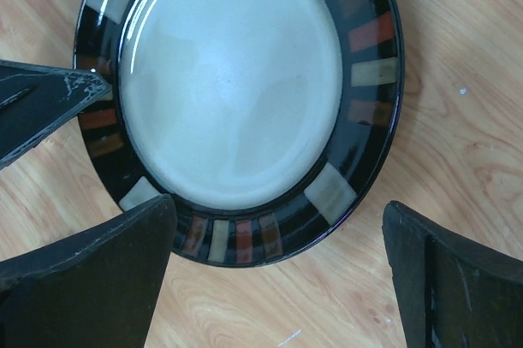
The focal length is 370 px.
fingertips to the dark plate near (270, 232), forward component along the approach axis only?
0.022 m
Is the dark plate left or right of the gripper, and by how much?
0.007 m to the left
